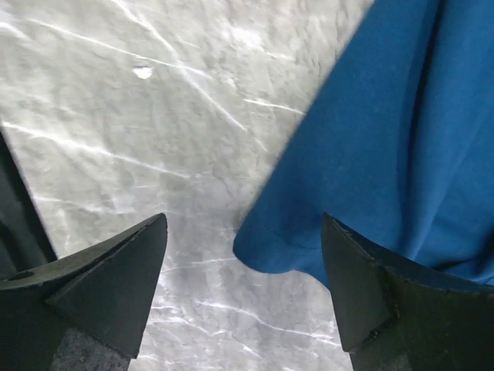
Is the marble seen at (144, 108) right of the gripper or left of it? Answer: Hmm, left.
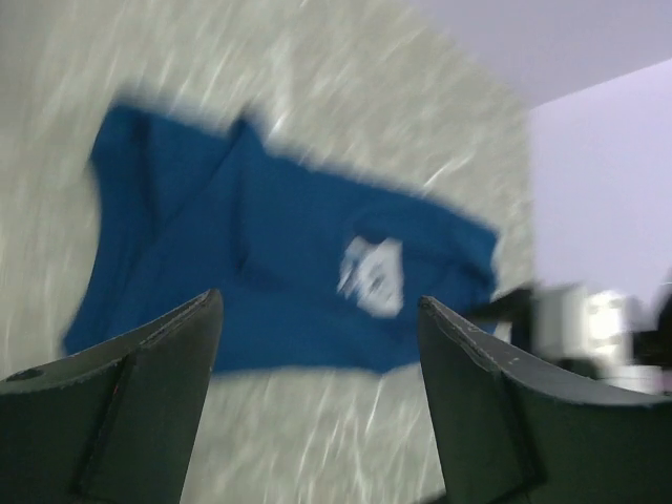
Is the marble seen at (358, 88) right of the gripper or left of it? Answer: Hmm, right.
